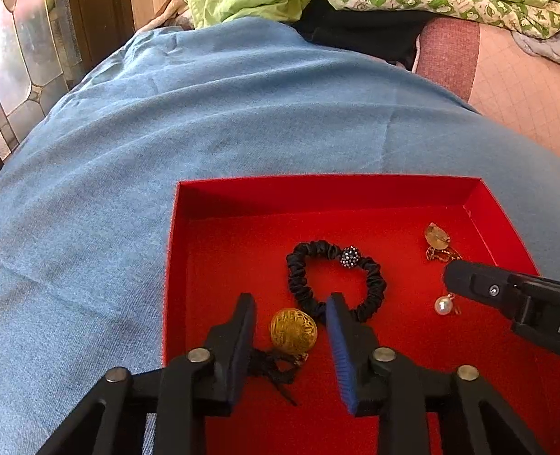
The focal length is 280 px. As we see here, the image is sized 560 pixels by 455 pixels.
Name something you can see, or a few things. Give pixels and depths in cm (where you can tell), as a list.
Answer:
- shallow red tray (221, 197): 17.3 cm
- black scrunchie bracelet (335, 275)
- blue blanket (157, 129): 23.5 cm
- gold filigree pendant (293, 331): 13.8 cm

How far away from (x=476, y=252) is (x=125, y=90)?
1.400 ft

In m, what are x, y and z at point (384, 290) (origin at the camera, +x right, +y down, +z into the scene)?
(0.061, 0.036, 0.153)

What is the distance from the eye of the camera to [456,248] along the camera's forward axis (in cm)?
18.4

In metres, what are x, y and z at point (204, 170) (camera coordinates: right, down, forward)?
(-0.059, -0.045, 0.211)

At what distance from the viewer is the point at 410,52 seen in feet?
1.39

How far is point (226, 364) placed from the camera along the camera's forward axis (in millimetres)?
76

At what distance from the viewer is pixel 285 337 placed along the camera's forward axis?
0.14 meters

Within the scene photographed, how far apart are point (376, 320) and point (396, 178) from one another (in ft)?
0.32

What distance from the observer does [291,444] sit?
0.347ft

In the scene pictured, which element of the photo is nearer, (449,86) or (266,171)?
(266,171)

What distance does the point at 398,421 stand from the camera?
5.0 cm

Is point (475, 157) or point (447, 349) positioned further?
point (475, 157)

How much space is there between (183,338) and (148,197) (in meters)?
0.11

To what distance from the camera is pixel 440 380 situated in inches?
2.55

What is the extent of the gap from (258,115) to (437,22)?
424 millimetres

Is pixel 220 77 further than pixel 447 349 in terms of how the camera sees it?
Yes

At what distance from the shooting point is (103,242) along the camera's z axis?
16.8cm
